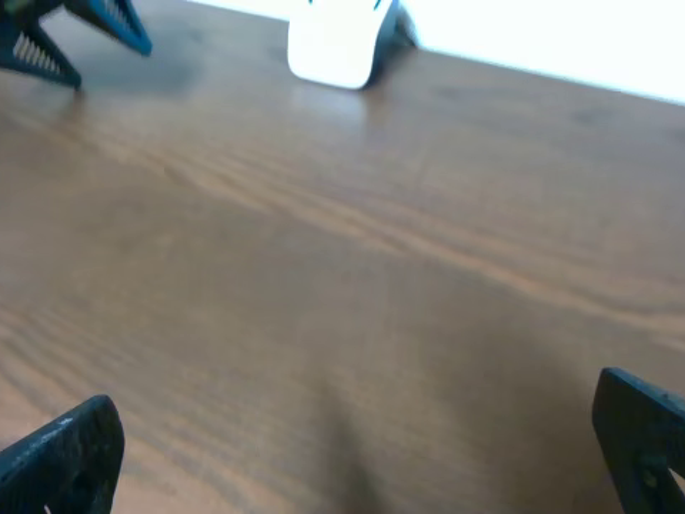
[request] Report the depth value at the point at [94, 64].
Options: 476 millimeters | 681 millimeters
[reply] 476 millimeters
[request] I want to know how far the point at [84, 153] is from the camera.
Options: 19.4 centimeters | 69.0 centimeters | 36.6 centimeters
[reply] 36.6 centimeters
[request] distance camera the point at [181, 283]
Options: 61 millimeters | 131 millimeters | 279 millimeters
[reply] 279 millimeters
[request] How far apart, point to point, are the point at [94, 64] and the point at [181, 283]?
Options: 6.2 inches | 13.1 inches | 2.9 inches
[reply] 13.1 inches
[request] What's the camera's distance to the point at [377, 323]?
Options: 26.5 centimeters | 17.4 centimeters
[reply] 26.5 centimeters
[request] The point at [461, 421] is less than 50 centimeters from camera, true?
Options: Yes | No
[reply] Yes
